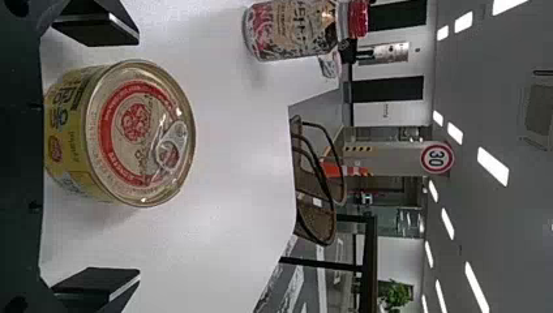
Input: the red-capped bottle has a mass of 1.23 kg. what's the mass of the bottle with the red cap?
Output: 1.23 kg
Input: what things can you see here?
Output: there's a tin with a ring pull, a red-capped bottle, a white tabletop, some chairs, a round 30 sign, a green plant and ceiling lights.
Input: What distance separates the spot at pixel (515, 176) from the camera? Answer in a sentence.
Output: Relative to the camera, the spot at pixel (515, 176) sits at a depth of 11.3 feet.
Input: From where this photo was taken, how far away is the spot at pixel (485, 197)? Answer in a sentence.
Output: From the look of it, the spot at pixel (485, 197) is 13.9 feet from the camera.
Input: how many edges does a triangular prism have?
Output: a triangular prism has nine edges.
Input: How far into the scene is the can at (124, 133), counting from the camera? Answer in a sentence.
Output: The can at (124, 133) sits 0.5 feet from the camera.
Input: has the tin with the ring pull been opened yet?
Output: no, still sealed
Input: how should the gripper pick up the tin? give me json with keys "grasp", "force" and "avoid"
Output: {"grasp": "around the sides", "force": "firm but not crushing", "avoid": "pulling on the ring tab"}
Input: Find out if the spot at pixel (322, 77) is farther than 8.9 feet from the camera
Output: no
